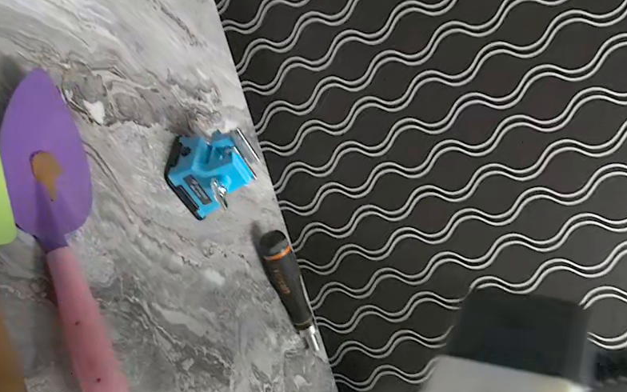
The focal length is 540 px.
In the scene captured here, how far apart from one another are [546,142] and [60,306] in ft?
1.744

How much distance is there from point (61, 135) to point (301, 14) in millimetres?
423

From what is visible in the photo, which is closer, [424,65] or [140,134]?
[140,134]

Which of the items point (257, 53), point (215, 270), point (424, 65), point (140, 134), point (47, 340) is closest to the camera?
point (47, 340)

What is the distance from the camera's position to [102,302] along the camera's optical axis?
0.370 meters

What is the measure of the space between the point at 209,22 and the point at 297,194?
9.21 inches

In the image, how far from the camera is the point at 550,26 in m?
0.615

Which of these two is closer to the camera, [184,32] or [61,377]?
[61,377]

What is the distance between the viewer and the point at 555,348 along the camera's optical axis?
0.372ft

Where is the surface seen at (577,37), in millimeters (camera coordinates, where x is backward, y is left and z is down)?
(-606, -284, -158)

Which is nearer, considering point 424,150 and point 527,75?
point 527,75

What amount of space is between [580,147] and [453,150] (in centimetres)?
13.6

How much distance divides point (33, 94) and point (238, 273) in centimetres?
27.0

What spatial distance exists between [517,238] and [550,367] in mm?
570

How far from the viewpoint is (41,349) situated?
31.2 cm

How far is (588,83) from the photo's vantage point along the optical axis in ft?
1.988

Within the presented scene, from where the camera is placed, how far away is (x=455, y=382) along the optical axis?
0.114 metres

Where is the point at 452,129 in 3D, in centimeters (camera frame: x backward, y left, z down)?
(-66.2, -16.5, -7.3)

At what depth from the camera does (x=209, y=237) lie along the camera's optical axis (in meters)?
0.524

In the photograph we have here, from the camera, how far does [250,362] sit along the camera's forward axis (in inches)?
20.68

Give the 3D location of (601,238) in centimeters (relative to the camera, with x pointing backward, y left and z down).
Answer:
(-61.3, -32.2, 4.7)

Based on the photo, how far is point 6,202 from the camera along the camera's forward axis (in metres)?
0.308

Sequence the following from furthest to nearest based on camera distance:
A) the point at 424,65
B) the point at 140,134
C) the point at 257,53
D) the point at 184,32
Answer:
the point at 257,53, the point at 424,65, the point at 184,32, the point at 140,134
